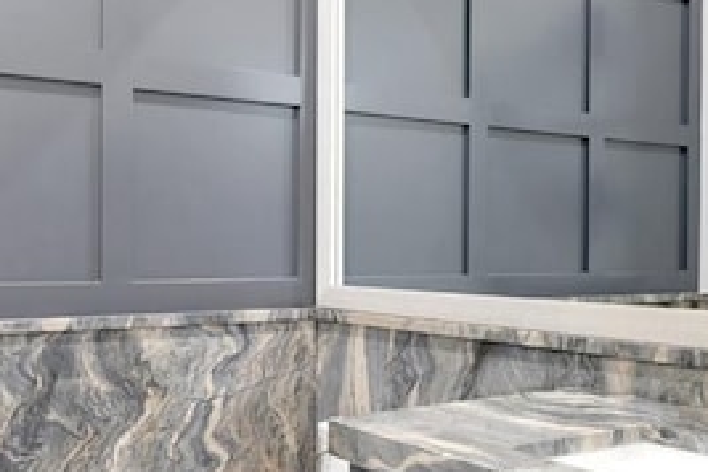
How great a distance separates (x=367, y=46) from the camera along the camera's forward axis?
2.40 m

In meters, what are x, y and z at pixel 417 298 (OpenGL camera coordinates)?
(0.15, -0.16, -2.19)

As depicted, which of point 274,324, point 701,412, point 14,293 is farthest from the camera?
point 274,324

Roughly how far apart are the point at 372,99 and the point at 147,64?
63 cm

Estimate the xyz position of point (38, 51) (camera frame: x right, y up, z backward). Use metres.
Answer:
(-0.76, 0.44, -1.94)

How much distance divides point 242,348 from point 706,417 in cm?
119

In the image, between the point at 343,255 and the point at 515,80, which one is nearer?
the point at 515,80

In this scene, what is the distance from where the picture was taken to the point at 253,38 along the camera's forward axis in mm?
2369

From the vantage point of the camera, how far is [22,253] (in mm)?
1918

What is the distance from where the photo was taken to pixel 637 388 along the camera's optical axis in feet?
5.73

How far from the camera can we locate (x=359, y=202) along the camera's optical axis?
2399 millimetres

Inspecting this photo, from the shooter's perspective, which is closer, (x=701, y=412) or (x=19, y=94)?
(x=701, y=412)

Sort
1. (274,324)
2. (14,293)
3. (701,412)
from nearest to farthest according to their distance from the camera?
(701,412)
(14,293)
(274,324)

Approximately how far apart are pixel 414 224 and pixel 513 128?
1.23 ft

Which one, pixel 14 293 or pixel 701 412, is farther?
pixel 14 293

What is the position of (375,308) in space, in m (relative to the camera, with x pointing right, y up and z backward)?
(0.05, -0.20, -2.29)

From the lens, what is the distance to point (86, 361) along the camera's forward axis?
2.00 meters

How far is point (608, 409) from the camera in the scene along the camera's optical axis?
5.34 ft

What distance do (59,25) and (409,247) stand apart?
3.45 ft

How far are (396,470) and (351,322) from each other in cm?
108

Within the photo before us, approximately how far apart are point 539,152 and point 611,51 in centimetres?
25

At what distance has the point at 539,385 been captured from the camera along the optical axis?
6.24 ft

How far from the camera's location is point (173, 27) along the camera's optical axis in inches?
86.3
